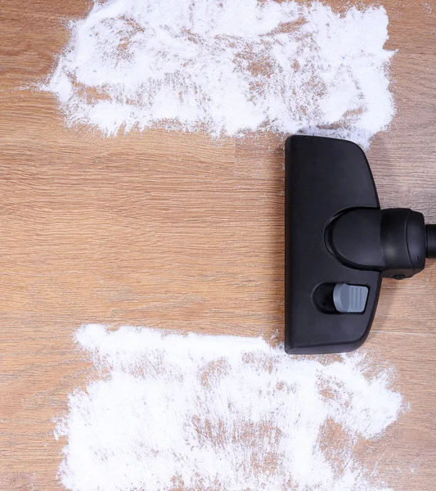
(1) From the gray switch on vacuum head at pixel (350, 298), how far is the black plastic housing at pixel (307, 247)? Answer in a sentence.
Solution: In the real scene, the gray switch on vacuum head at pixel (350, 298) and the black plastic housing at pixel (307, 247) are separated by 81 millimetres, point to point.
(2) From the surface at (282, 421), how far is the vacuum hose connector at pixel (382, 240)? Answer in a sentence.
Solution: In the real scene, the surface at (282, 421) and the vacuum hose connector at pixel (382, 240) are separated by 271 millimetres, point to point.
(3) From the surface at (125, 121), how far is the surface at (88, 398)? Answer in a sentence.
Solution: In the real scene, the surface at (125, 121) and the surface at (88, 398) are separated by 362 millimetres, point to point.
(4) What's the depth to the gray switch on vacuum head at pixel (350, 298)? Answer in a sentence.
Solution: The gray switch on vacuum head at pixel (350, 298) sits 774 millimetres from the camera.
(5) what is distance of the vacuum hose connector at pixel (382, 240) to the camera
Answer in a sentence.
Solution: The depth of the vacuum hose connector at pixel (382, 240) is 769 millimetres.
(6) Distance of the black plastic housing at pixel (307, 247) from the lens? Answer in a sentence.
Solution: From where the picture was taken, the black plastic housing at pixel (307, 247) is about 789 millimetres away.
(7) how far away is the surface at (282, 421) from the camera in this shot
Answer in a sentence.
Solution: The surface at (282, 421) is at a depth of 833 millimetres.
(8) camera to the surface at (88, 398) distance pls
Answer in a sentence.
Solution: In this image, the depth of the surface at (88, 398) is roughly 820 millimetres.
